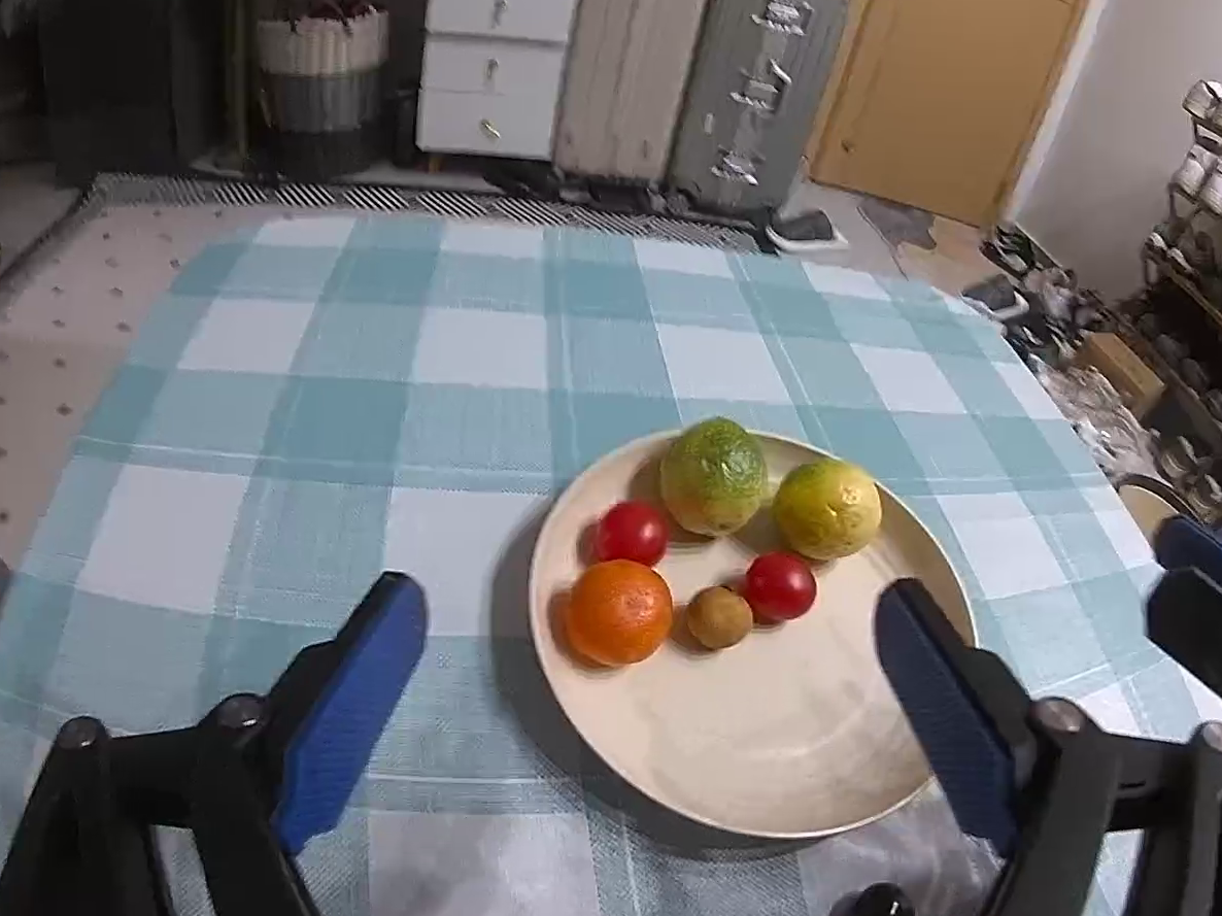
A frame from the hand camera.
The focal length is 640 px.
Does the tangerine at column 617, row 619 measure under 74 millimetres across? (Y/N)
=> Y
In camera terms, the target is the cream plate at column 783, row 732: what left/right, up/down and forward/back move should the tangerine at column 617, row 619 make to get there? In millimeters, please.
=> right: 65 millimetres; down: 54 millimetres; forward: 8 millimetres
